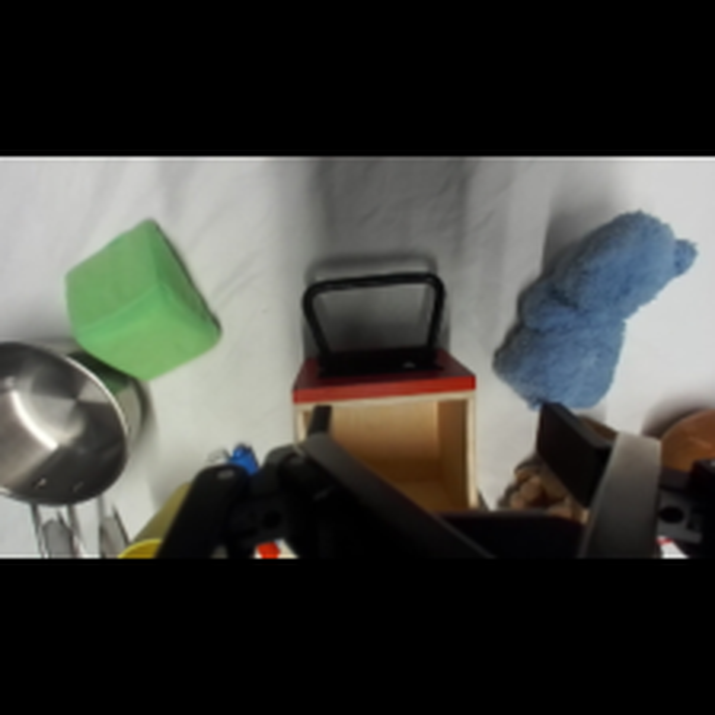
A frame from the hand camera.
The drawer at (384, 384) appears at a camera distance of 25 cm.
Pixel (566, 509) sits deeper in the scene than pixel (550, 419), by 19 cm.
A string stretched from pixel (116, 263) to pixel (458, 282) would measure 26 cm.
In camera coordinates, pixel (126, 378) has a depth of 31 cm.
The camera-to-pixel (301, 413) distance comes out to 25 cm.
